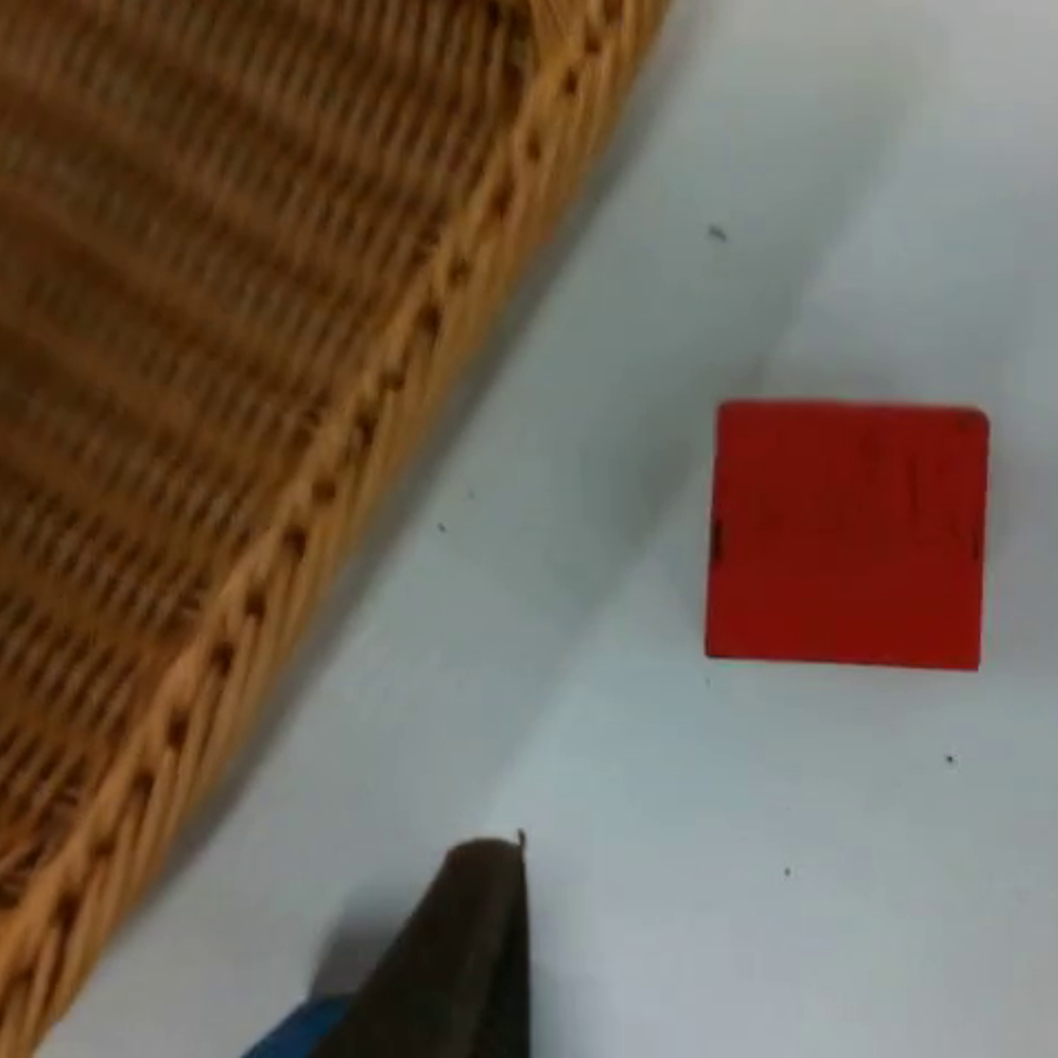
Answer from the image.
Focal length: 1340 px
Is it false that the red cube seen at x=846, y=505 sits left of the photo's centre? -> Yes
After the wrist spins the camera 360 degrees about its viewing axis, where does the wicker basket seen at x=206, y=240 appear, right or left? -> Left
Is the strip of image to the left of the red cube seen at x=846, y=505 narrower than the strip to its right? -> No
